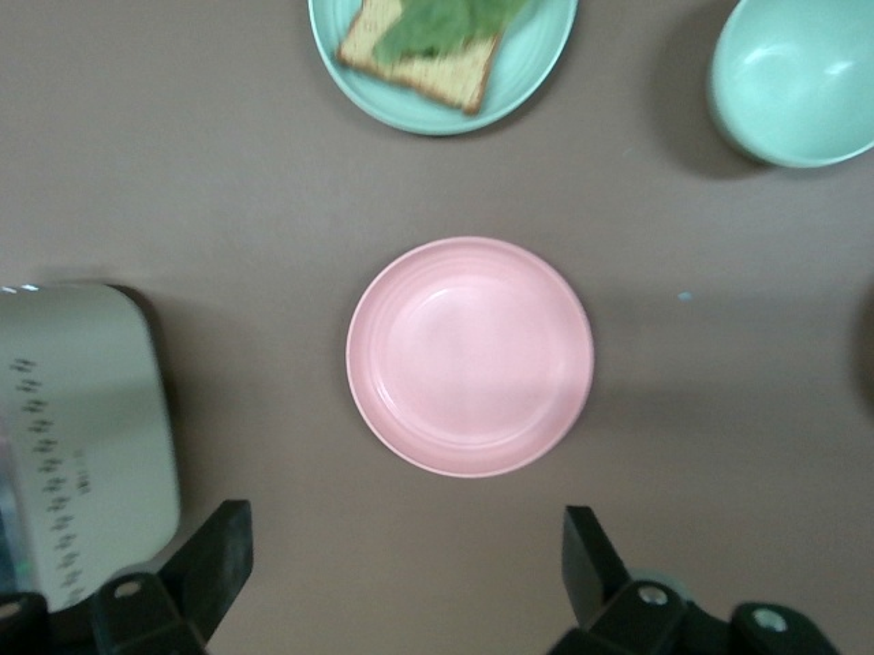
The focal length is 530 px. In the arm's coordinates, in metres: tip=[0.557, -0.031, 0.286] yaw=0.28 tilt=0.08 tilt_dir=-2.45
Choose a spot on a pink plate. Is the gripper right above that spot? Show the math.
Pink plate: pixel (471, 355)
Where the gripper would land: (453, 365)
Error right in the image ≈ 0.015 m
Error up in the image ≈ 0.009 m
Image right, in the arm's axes = (cos(yaw), sin(yaw)) = (cos(0.28), sin(0.28)) = (0.961, 0.276)
Image up, in the arm's axes = (-sin(yaw), cos(yaw)) = (-0.276, 0.961)
Move = error right × image right + error up × image up = 0.015 × (0.961, 0.276) + 0.009 × (-0.276, 0.961) = (0.012, 0.013) m
Goal = tip + move = (0.557, -0.031) + (0.012, 0.013) = (0.569, -0.018) m
Length of the move = √(0.012² + 0.013²) = 0.018 m
Lined up (within 0.02 m)? 0.018 < 0.02, so yes
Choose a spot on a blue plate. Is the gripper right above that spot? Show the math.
Blue plate: pixel (533, 44)
Where the gripper would land: (453, 365)
Error right in the image ≈ 0.067 m
Error up in the image ≈ 0.251 m
Image right, in the arm's axes = (cos(yaw), sin(yaw)) = (cos(0.28), sin(0.28)) = (0.961, 0.276)
Image up, in the arm's axes = (-sin(yaw), cos(yaw)) = (-0.276, 0.961)
Move = error right × image right + error up × image up = 0.067 × (0.961, 0.276) + 0.251 × (-0.276, 0.961) = (-0.005, 0.260) m
Goal = tip + move = (0.557, -0.031) + (-0.005, 0.260) = (0.552, 0.229) m
Length of the move = √((-0.005)² + 0.260²) = 0.260 m
Lined up (within 0.02 m)? 0.260 ≥ 0.02, so no
